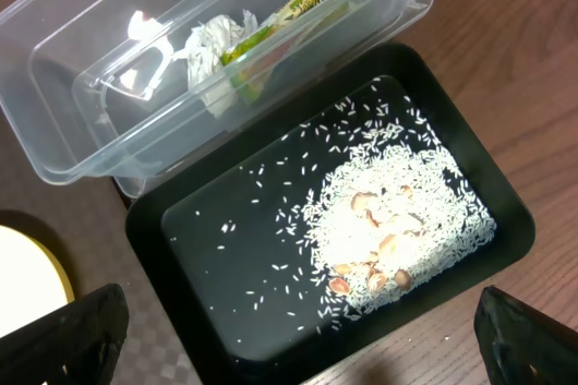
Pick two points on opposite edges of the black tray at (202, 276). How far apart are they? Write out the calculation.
Physical span: about 28.2 cm
Edge pixels: (170, 318), (475, 136)
Apparent span = sqrt((475 - 170)^2 + (318 - 136)^2) = 355 px
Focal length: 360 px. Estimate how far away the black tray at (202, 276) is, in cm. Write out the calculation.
Distance from the camera = focal length * physical span / apparent span = 360 * 28.2 / 355 = 28.6 cm
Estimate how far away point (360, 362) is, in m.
0.29
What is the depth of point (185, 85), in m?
0.34
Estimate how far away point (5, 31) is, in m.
0.26
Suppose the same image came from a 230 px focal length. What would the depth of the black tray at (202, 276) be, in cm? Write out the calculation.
Distance from the camera = focal length * physical span / apparent span = 230 * 28.2 / 355 = 18.3 cm
